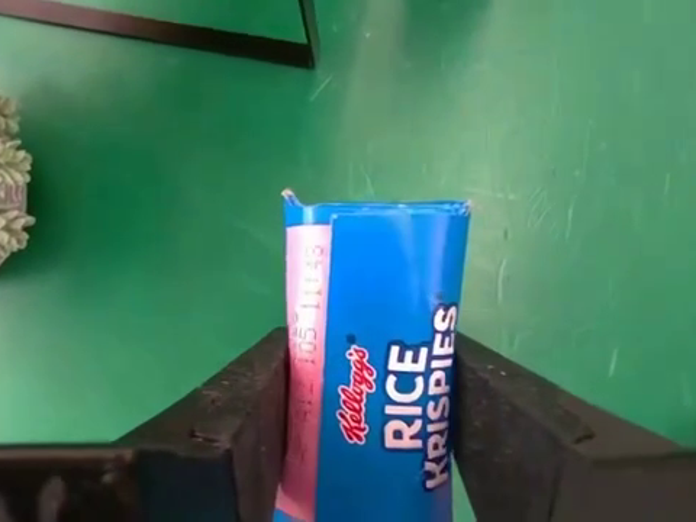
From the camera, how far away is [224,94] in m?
0.217

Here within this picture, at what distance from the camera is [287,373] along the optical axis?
0.089 metres

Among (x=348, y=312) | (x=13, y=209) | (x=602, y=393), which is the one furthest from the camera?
(x=602, y=393)

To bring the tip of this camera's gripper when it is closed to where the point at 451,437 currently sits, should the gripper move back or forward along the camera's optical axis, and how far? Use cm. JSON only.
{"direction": "back", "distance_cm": 1.8}

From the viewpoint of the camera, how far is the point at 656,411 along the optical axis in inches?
8.26

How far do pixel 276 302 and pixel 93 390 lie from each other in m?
0.097

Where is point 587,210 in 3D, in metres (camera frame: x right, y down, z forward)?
(0.106, -0.022, 0.213)

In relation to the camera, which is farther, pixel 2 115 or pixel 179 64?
pixel 179 64

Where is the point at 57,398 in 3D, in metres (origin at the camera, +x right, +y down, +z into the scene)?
(-0.138, 0.065, 0.213)

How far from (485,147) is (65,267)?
0.203 metres

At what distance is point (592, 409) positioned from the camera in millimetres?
69

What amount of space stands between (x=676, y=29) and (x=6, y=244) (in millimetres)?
288

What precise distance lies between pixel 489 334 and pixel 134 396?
16.5 centimetres

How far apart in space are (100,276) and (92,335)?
0.028m

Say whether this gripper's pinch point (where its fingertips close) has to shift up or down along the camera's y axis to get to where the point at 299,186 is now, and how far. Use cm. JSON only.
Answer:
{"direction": "up", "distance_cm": 5.4}

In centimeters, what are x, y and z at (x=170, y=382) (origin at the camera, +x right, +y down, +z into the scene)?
(-8.3, 5.6, 21.3)

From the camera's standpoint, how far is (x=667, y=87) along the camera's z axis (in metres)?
0.215

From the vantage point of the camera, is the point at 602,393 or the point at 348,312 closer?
the point at 348,312

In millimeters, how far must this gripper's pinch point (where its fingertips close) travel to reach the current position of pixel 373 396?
25

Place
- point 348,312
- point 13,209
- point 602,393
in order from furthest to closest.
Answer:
point 602,393
point 13,209
point 348,312

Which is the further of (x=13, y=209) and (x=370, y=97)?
(x=370, y=97)

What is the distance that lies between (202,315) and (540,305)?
15.2cm

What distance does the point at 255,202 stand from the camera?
21.5 cm

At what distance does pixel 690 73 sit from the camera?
0.215 meters

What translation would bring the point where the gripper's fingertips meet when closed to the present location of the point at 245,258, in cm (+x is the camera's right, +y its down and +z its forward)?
(-5.1, -2.1, 10.5)

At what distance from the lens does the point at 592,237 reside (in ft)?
0.699

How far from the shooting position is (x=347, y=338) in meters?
0.085
